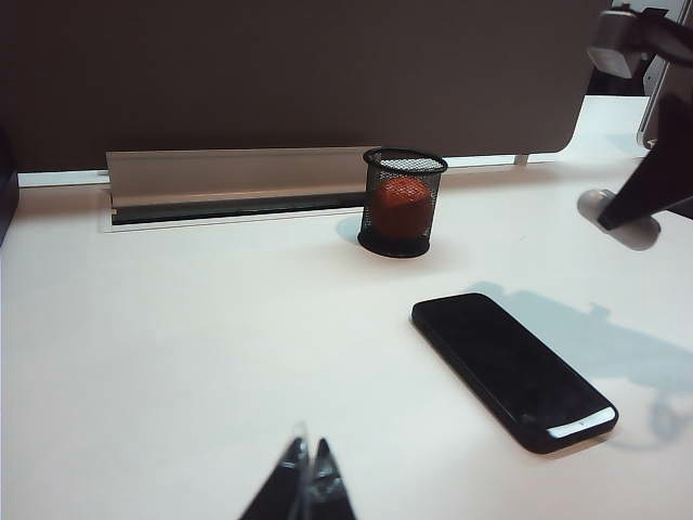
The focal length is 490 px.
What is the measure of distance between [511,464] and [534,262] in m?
0.30

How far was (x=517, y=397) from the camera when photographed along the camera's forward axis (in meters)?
0.34

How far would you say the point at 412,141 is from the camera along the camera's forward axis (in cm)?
78.5

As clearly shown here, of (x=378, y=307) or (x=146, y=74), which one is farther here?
(x=146, y=74)

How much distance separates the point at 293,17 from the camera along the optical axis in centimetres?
62.3

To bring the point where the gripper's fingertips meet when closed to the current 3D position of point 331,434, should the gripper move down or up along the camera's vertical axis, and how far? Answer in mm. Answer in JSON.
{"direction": "down", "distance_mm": 70}

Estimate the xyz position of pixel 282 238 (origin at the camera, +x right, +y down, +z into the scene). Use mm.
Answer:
(-82, -25, 549)

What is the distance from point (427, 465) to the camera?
0.954ft

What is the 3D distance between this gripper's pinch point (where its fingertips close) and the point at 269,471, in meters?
0.20

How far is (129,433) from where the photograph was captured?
29.4 cm

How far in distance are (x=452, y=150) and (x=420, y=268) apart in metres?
0.38

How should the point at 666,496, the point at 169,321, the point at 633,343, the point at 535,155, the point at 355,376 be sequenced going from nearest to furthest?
1. the point at 666,496
2. the point at 355,376
3. the point at 169,321
4. the point at 633,343
5. the point at 535,155

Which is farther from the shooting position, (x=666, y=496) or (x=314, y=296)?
(x=314, y=296)

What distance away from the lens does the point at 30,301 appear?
40.4 centimetres

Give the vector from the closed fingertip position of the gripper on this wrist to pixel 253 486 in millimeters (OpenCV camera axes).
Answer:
(-46, 85, 174)

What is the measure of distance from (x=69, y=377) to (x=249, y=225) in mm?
280

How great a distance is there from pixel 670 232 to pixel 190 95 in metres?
0.66

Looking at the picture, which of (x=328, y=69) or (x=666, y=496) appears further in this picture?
(x=328, y=69)

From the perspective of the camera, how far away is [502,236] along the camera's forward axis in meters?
0.61

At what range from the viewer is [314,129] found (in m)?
0.71

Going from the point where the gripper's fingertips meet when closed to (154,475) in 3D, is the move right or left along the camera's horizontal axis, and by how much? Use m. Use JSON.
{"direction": "left", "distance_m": 0.101}

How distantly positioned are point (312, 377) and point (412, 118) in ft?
1.73

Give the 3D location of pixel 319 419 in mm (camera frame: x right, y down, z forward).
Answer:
(-23, 101, 315)

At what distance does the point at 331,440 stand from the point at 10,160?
50.5 centimetres

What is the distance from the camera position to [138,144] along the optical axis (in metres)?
0.63

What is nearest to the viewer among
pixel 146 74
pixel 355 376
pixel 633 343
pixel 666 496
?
pixel 666 496

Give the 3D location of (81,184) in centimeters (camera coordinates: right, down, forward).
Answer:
(-35.6, -9.9, 64.2)
